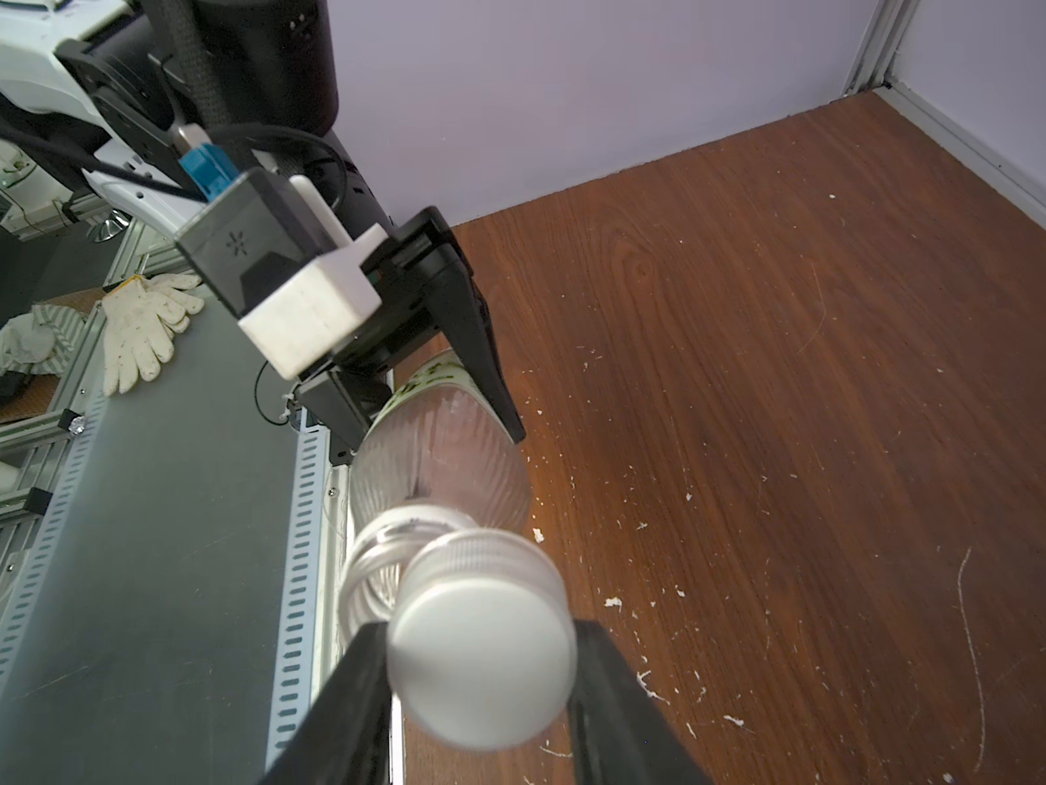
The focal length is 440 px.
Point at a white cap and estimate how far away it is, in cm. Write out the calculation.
Pixel: (481, 629)
Endpoints: (388, 639), (575, 639)
Size in the image = 575 - 388 = 187 px
Actual size ≈ 3.4 cm
Depth = focal length × actual size / size in the image = 440 × 3.4 / 187 = 8.0 cm
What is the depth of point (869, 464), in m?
0.386
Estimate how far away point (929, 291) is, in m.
0.452
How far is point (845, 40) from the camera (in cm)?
57.9
